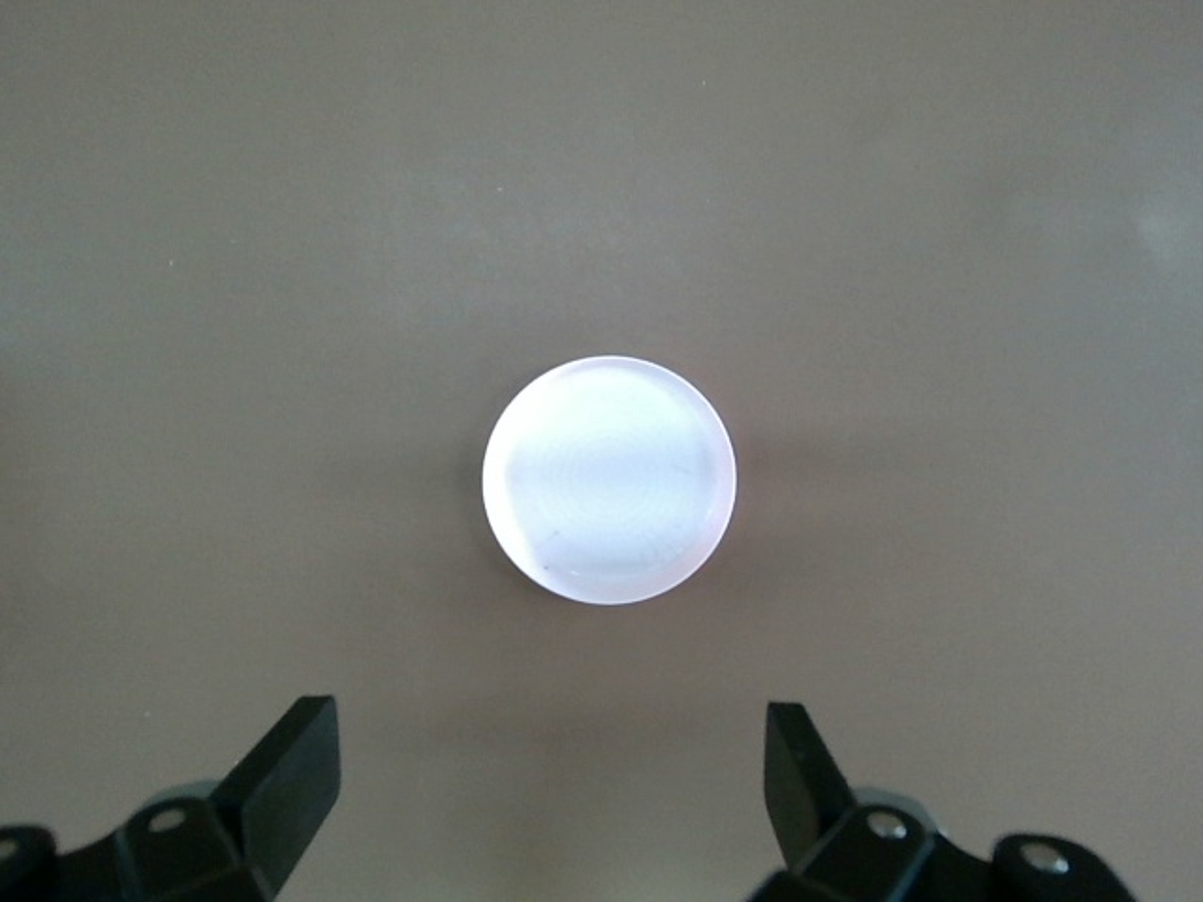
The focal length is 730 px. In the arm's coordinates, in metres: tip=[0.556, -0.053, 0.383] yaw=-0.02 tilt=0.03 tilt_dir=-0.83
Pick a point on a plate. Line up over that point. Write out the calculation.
Plate: pixel (608, 480)
Going straight down, the gripper lands at: (577, 465)
Error right in the picture ≈ 0.022 m
Error up in the picture ≈ -0.012 m
Picture right, in the arm's axes = (cos(yaw), sin(yaw)) = (cos(-0.02), sin(-0.02)) = (1.000, -0.020)
Picture up, in the arm's axes = (-sin(yaw), cos(yaw)) = (0.020, 1.000)
Move = error right × picture right + error up × picture up = 0.022 × (1.000, -0.020) + (-0.012) × (0.020, 1.000) = (0.022, -0.012) m
New position = tip + move = (0.556, -0.053) + (0.022, -0.012) = (0.578, -0.065) m
Length of the move = √(0.022² + (-0.012)²) = 0.025 m
Already lined up (within 0.02 m)? 0.025 ≥ 0.02, so no
